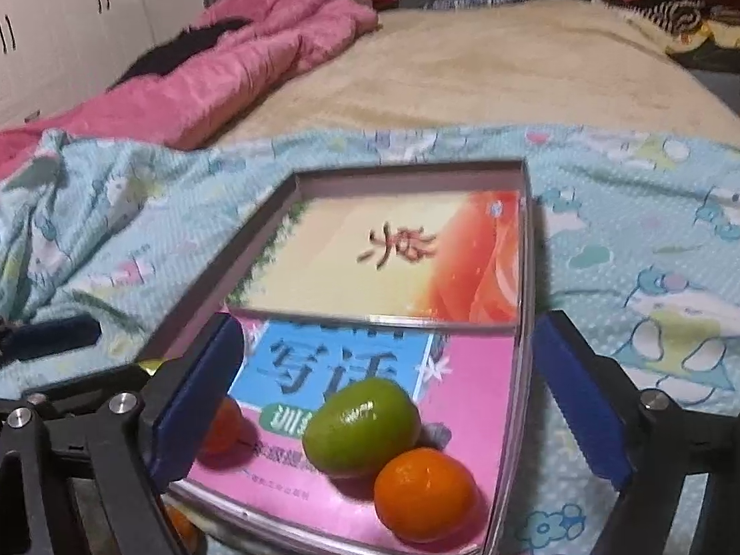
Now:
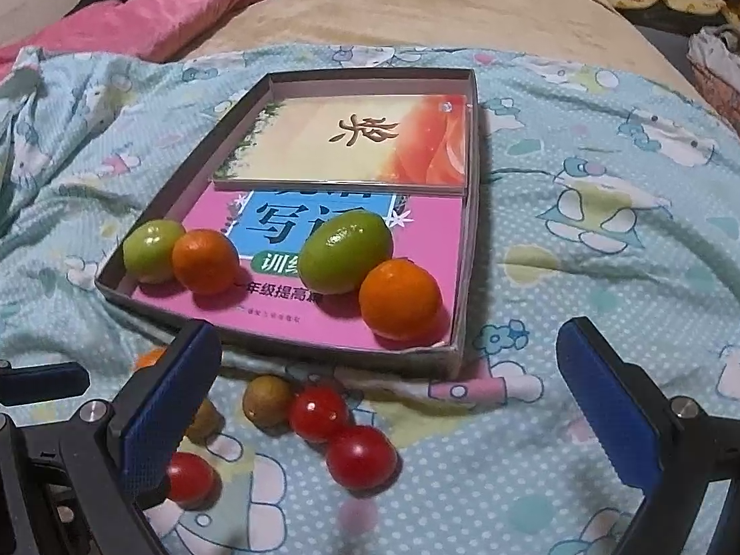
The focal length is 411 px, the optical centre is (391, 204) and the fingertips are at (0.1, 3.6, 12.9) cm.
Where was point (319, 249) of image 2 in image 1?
[331, 427]
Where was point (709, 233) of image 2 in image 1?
out of view
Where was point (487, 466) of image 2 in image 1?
out of view
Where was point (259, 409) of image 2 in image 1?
out of view
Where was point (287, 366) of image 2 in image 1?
out of view
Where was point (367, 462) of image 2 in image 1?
out of view
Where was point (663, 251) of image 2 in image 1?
out of view
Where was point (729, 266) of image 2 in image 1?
out of view
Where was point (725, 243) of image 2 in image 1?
out of view
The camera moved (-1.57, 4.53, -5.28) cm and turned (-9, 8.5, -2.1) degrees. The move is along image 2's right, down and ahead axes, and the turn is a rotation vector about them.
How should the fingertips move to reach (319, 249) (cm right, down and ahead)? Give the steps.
In image 1: (331, 427)
Lens distortion: too large to triangulate
Estimated depth ≈ 20.9 cm
Right of the camera = (x - centre x) · depth / focal length = (319 - 391) · 20.9 / 411 = -3.7 cm
Down from the camera = (y - centre y) · depth / focal length = (249 - 204) · 20.9 / 411 = 2.3 cm
From the fingertips = (right, down, depth) - fingertips = (-3.7, 2.3, 20.9) - (0.1, 3.6, 12.9) = (-3.8, -1.3, 8.0) cm
Between the fingers? no
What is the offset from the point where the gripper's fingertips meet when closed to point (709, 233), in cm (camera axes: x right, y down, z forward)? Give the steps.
In image 1: out of view, so can't triangulate
Estimated depth ≈ 20.9 cm
Right of the camera ≈ 20.9 cm
Down from the camera ≈ 1.9 cm
From the fingertips = (right, down, depth) - fingertips = (20.9, 1.9, 20.9) - (0.1, 3.6, 12.9) = (20.8, -1.7, 8.0) cm
Between the fingers? no
